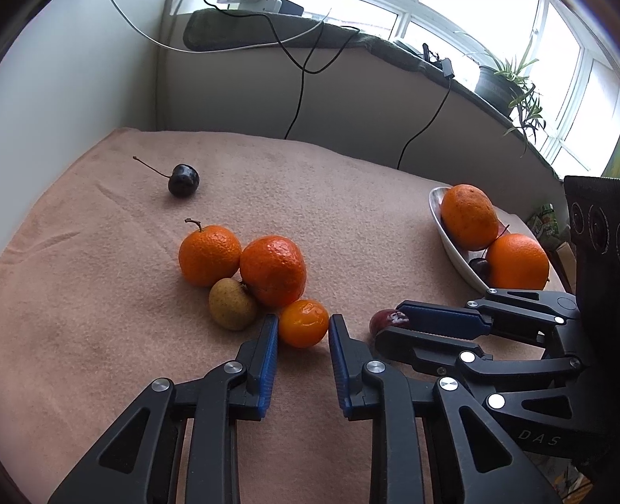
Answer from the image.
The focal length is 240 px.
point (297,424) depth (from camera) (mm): 93
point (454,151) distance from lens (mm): 445
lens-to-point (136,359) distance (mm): 90
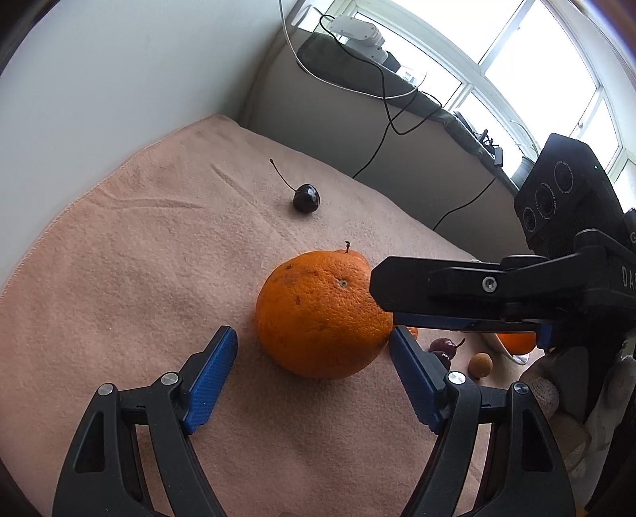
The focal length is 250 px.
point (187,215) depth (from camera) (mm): 159
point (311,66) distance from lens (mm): 331
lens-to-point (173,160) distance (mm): 186
